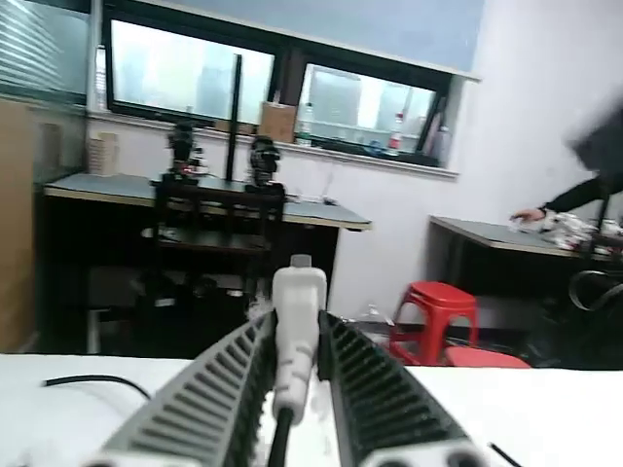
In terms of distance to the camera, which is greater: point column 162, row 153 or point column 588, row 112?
Point column 588, row 112.
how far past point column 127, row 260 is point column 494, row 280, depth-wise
0.40 m.
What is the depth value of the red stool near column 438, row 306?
1.63 m.
